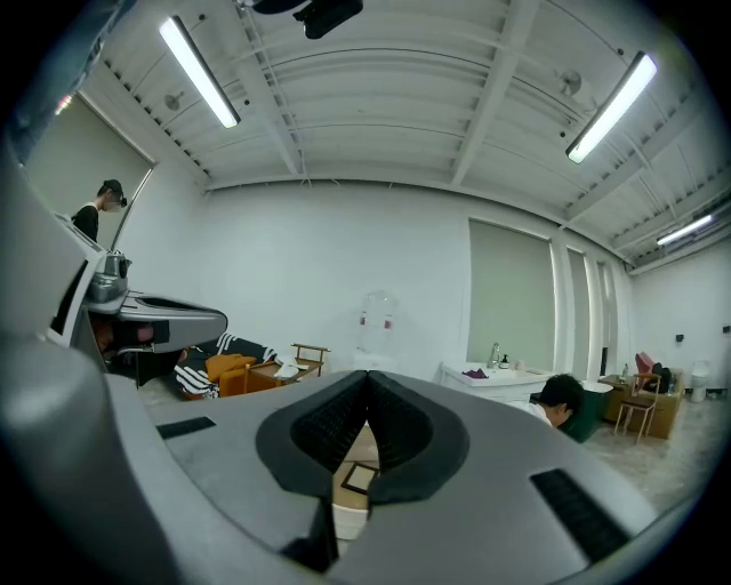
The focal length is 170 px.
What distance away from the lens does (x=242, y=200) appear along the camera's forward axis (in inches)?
83.77

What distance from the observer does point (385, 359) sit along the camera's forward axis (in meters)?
1.165

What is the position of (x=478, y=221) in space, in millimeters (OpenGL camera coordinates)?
(1358, 800, -1813)

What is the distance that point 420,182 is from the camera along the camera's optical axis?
173.4 cm

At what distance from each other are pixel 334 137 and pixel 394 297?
5.846 feet

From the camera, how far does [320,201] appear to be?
1.966m

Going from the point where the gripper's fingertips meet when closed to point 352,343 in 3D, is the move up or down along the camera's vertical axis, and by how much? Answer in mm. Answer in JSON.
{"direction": "down", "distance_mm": 485}

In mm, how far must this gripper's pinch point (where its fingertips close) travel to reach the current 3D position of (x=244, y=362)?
1569

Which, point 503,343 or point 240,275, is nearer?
point 503,343

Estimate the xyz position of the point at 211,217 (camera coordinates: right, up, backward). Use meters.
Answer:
(-2.533, 1.130, -2.139)

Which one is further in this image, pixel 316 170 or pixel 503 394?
pixel 316 170

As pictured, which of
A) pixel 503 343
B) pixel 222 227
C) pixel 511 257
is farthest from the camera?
pixel 222 227

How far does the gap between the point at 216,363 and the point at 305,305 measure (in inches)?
38.65

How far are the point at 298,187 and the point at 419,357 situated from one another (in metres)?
2.506

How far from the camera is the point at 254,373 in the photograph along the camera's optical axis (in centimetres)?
84.0

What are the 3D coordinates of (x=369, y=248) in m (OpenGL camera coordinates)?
(0.030, 0.400, -1.774)

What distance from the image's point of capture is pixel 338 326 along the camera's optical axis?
1.627 m

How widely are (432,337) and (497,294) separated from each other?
0.934 m

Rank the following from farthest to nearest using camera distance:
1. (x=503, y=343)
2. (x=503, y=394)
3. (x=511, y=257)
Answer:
(x=511, y=257) > (x=503, y=343) > (x=503, y=394)

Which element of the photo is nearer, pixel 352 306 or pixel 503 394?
pixel 503 394

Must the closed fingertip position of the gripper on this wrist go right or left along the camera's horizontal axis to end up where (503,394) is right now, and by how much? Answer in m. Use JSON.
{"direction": "right", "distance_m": 1.006}

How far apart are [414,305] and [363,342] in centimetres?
64.1

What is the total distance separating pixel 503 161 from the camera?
4.258ft

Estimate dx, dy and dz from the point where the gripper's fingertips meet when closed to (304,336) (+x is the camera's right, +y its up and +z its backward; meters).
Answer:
(-0.615, -0.446, -1.521)

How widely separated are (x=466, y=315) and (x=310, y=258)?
1724 mm

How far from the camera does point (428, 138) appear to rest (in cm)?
134.3

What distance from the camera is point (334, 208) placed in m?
1.925
